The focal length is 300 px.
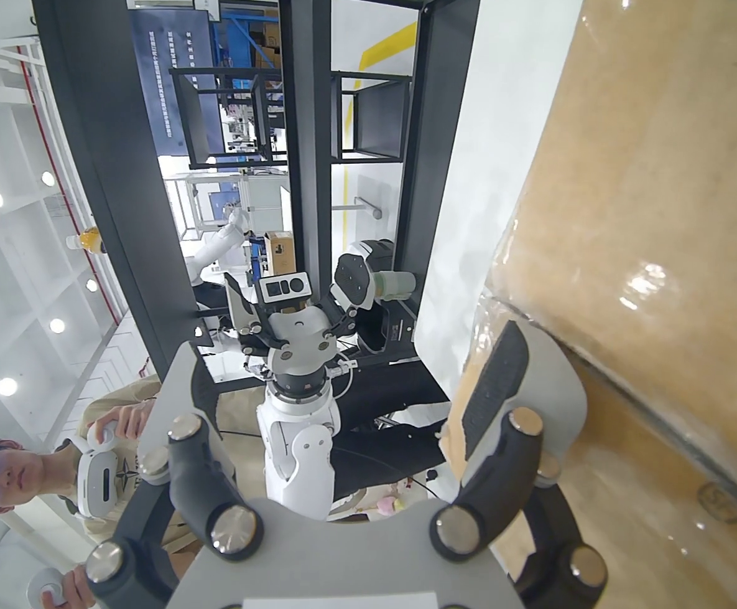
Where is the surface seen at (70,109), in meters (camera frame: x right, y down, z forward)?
(-0.361, -0.236, 0.332)

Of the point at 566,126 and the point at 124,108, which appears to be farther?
the point at 124,108

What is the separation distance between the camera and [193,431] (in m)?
0.07

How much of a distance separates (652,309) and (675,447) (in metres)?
0.04

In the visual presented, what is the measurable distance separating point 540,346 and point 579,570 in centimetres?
5.1

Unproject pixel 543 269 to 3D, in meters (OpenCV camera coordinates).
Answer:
(0.059, -0.011, 0.100)

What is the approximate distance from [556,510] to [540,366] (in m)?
0.03

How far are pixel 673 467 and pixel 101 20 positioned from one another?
746mm

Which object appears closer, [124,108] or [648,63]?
[648,63]

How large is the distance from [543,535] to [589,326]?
0.06m

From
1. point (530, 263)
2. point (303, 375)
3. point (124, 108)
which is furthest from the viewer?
point (124, 108)

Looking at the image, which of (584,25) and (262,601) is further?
(584,25)

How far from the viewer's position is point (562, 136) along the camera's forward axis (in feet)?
0.28

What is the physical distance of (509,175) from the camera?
32.8cm

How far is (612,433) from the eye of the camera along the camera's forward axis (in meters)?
0.09

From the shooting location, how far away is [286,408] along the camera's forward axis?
332 mm

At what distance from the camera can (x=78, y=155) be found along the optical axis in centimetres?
35.2

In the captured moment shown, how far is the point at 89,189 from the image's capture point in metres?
0.37

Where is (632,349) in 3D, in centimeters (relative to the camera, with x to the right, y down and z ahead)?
(7.3, 1.3, 8.0)

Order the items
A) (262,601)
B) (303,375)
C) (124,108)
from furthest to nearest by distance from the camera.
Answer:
(124,108), (303,375), (262,601)

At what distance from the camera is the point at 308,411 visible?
34.0 centimetres

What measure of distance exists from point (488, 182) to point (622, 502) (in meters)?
0.35

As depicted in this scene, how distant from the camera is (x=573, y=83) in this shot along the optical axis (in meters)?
0.08
